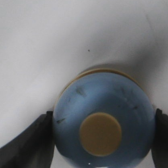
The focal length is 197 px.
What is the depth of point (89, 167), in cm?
9.6
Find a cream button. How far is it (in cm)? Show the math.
Location: (100, 133)
Opposite edges: (100, 112), (100, 156)
Size in pixels = 156 − 112 = 44 px
Physical size ≈ 2.0 cm
Distance from the camera = focal length × physical size / size in pixels = 197 × 2.0 / 44 = 9.0 cm
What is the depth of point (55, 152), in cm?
13.4
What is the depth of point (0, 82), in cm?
13.6
